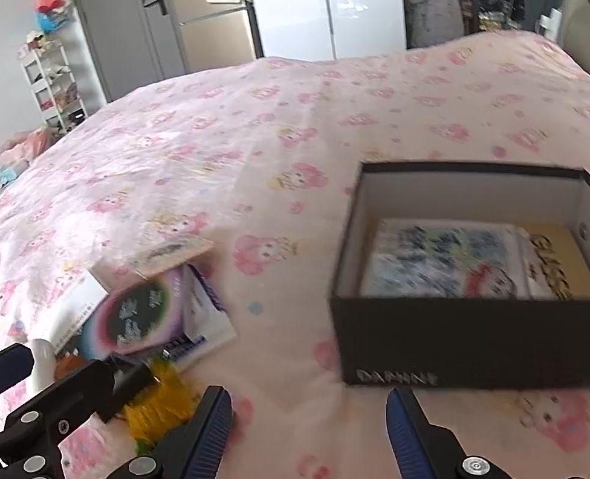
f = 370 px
Relative to the camera, the black shoe box at x=494, y=343 sits at a depth of 25 centimeters.
The yellow-green packet at x=159, y=410 sits 28 centimeters from the camera.
The distance from the camera to the dark round-patterned booklet at x=132, y=319 is 38 centimeters.
The distance from the yellow-green packet at x=159, y=410 to point x=439, y=269 is 30 centimeters.
Seen from the camera, point x=498, y=25 lies at a depth of 158 centimeters.
In camera coordinates, point x=49, y=136 has a depth of 206 centimeters.
